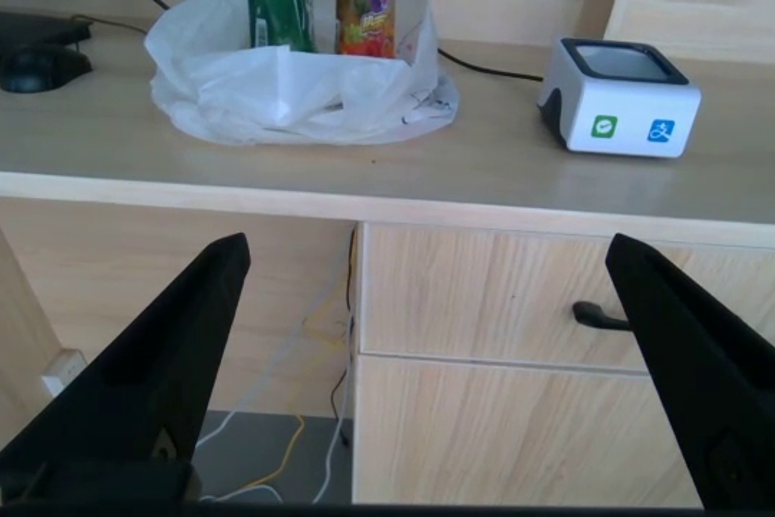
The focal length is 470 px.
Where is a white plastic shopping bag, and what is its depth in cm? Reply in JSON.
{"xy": [243, 95], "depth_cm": 27.6}
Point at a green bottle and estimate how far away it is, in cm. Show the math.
Position in the image: (287, 22)
Endpoints: (251, 26), (313, 26)
Span in the image = 313 − 251 = 62 px
Physical span ≈ 5.8 cm
Depth = focal length × physical span ÷ span in the image = 470 × 5.8 ÷ 62 = 44.0 cm
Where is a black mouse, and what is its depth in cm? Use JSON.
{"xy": [39, 66], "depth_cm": 42.0}
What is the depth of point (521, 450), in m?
0.48
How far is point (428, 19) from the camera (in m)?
0.40
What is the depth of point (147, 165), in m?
0.33
